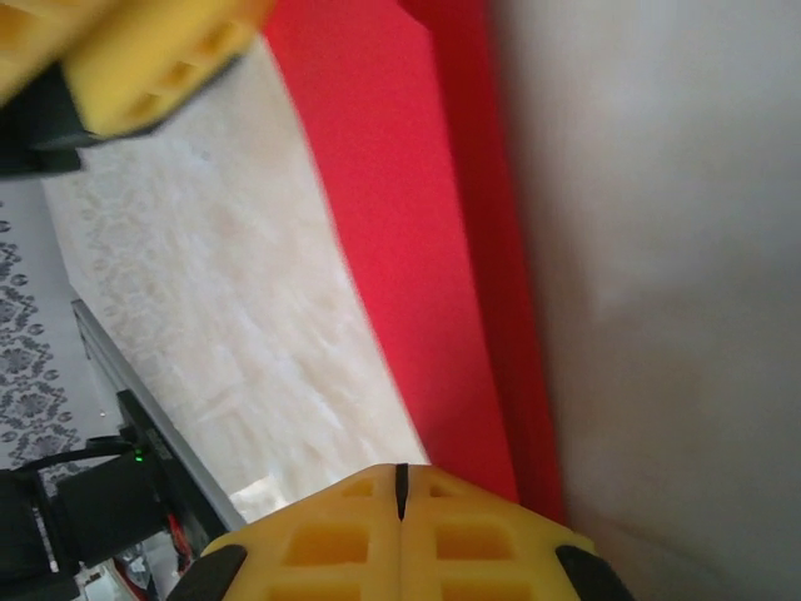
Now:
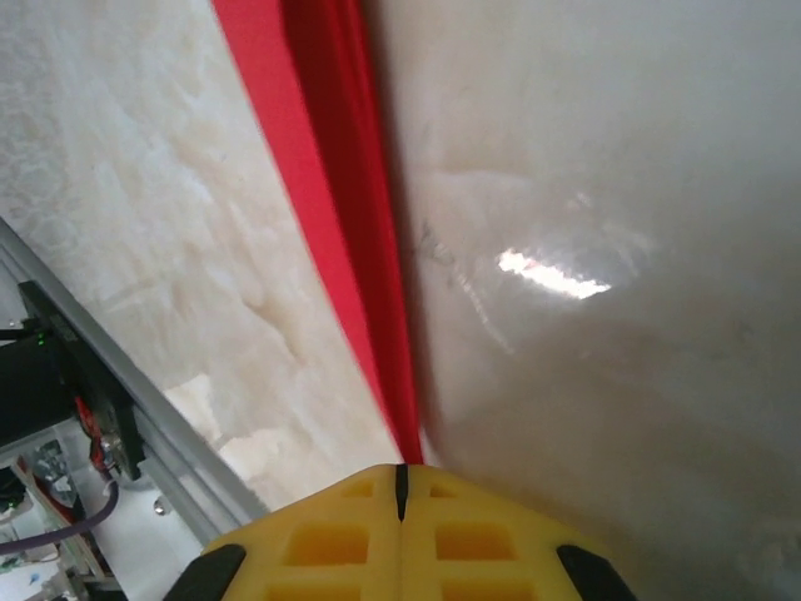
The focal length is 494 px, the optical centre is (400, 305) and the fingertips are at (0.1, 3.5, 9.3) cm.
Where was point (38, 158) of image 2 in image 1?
[145, 306]
